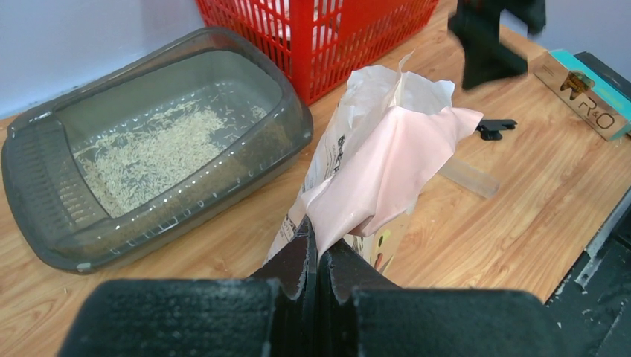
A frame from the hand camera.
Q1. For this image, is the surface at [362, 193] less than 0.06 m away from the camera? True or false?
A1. False

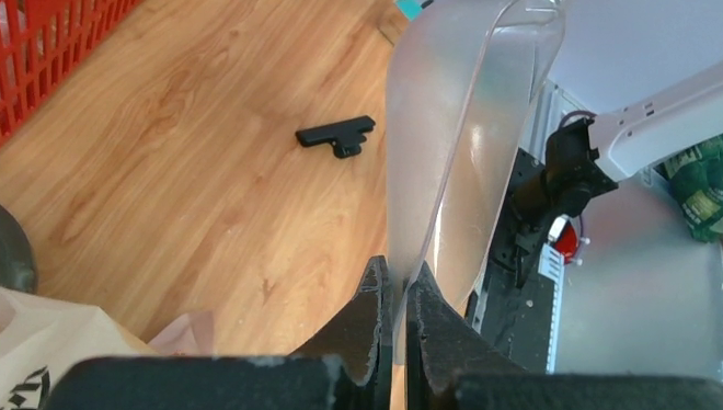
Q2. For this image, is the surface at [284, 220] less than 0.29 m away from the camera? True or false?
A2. False

